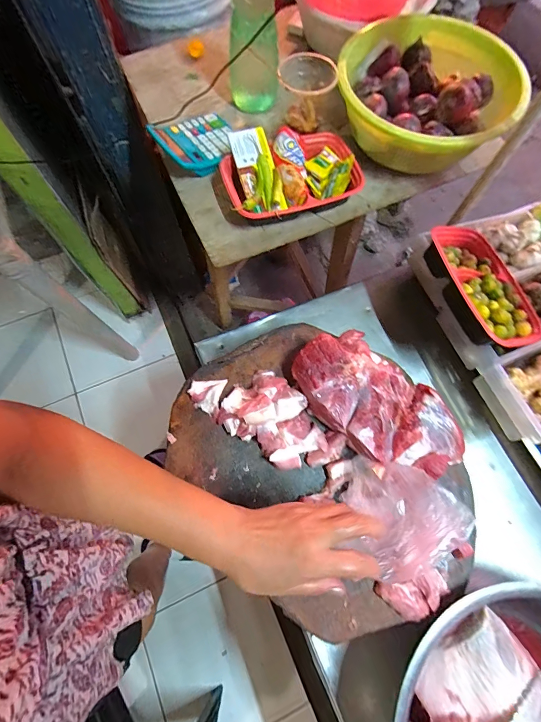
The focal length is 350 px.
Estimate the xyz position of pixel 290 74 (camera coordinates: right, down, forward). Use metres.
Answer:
(0.032, -0.464, 0.561)

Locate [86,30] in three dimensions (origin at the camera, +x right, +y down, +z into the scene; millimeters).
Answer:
(-329, -591, 619)

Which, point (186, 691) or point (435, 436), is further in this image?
point (186, 691)

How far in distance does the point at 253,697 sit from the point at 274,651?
0.13 m

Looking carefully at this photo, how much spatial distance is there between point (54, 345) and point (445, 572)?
4.558 ft

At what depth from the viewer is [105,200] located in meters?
1.01

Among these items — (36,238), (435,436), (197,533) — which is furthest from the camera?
(36,238)

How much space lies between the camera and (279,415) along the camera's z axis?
0.51m

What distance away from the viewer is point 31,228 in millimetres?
1271

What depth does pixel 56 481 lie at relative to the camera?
0.30 metres

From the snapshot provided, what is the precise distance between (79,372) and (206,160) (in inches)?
39.58

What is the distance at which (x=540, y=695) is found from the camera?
0.42 meters

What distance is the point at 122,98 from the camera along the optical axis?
75.1 centimetres

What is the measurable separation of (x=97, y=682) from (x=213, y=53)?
1.07 meters

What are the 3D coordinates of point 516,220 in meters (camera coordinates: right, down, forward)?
(0.505, -0.287, 0.707)

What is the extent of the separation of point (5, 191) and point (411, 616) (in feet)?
4.92

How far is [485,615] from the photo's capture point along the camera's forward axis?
1.550 feet

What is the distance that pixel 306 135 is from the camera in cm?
58.9

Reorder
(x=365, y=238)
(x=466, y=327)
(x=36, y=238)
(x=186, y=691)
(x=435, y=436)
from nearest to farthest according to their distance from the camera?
(x=435, y=436), (x=466, y=327), (x=186, y=691), (x=36, y=238), (x=365, y=238)

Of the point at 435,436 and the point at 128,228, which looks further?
the point at 128,228

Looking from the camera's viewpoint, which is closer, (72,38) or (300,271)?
(72,38)

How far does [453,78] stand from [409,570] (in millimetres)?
725

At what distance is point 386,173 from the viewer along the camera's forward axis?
627 mm
